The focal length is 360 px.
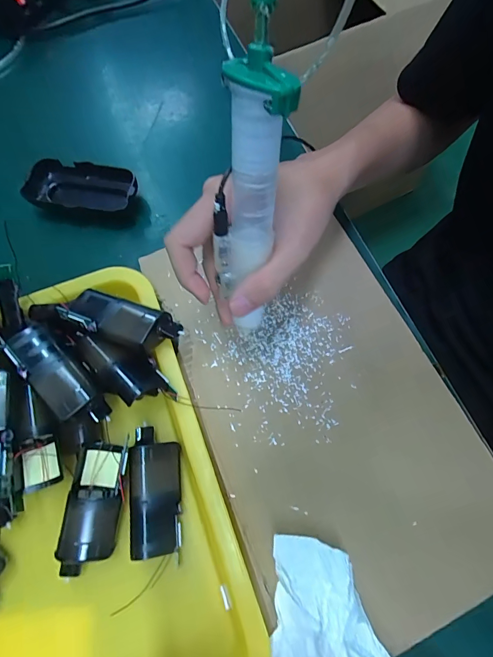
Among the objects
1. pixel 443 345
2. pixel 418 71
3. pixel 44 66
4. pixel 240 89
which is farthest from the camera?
pixel 44 66

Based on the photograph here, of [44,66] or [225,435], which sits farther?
[44,66]

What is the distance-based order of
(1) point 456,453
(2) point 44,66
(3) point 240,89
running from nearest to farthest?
(3) point 240,89 < (1) point 456,453 < (2) point 44,66

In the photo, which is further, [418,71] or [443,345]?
[443,345]

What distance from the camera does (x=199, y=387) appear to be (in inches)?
12.22

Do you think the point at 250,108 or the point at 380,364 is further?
the point at 380,364

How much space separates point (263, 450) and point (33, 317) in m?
0.225

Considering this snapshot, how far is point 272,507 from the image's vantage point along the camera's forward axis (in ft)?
0.907

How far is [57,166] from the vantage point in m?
0.385

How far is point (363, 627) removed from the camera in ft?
0.779

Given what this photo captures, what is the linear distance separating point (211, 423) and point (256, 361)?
0.210 ft

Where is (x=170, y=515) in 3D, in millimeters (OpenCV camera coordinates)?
(-55, 137, 268)

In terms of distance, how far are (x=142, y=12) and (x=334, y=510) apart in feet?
2.129

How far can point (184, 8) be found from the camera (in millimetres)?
511

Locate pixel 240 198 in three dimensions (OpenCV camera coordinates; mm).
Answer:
(-3, -76, 210)

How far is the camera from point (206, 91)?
64.6 centimetres

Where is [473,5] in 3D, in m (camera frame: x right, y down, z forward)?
(0.171, -0.242, 0.258)

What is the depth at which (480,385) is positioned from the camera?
1.154 ft

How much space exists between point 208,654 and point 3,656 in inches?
5.72

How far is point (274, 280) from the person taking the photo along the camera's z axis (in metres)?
0.228

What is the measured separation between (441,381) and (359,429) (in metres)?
0.081

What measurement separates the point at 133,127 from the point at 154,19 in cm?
18.3

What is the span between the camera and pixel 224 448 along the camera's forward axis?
0.952 feet
